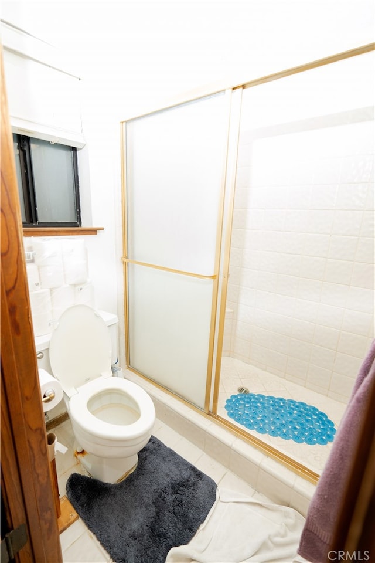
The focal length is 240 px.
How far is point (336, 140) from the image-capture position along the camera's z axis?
1.60 meters

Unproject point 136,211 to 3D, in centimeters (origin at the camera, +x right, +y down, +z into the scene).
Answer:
(-35, -48, 167)

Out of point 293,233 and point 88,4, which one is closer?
point 88,4

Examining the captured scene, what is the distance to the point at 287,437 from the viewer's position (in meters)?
1.46

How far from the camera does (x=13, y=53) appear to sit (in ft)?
3.83

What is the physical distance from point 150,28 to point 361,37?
114 centimetres

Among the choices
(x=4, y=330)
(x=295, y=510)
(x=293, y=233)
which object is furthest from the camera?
(x=293, y=233)

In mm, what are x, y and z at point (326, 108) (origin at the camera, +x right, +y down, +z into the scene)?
(913, -1132, 1597)

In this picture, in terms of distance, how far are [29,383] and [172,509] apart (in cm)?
106

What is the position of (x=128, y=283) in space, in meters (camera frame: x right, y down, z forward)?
(-0.45, 0.02, 1.82)

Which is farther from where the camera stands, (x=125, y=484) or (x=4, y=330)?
(x=125, y=484)

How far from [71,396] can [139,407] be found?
0.38 meters

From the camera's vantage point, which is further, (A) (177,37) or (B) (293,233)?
(B) (293,233)

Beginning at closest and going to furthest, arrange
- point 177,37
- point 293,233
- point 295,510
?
point 295,510, point 177,37, point 293,233

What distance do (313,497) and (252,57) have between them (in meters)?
1.55

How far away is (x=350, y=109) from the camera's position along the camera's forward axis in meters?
1.53

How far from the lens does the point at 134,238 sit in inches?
67.7

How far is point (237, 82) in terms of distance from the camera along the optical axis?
3.58ft

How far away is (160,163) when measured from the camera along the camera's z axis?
147cm

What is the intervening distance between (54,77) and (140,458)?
2.17 m

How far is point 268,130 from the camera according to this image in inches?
71.9

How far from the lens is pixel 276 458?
1.25m

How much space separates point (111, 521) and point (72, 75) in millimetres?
2286
